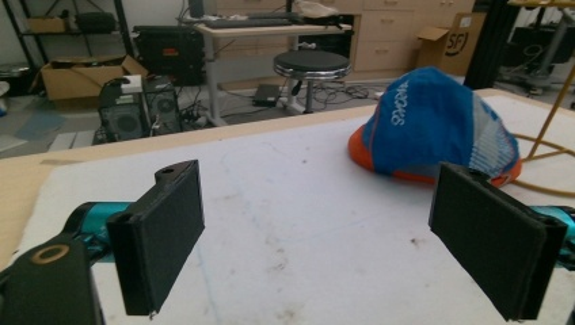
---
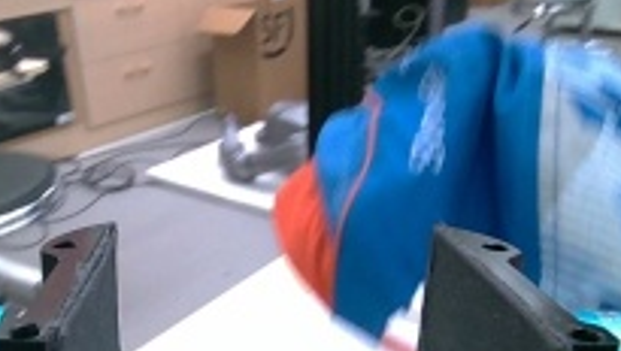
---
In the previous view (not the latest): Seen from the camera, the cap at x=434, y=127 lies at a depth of 0.29 meters.
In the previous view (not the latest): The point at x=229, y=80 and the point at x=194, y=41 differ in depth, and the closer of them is the point at x=229, y=80.
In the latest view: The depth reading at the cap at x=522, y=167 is 0.23 meters.
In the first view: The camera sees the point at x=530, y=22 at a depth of 3.30 meters.
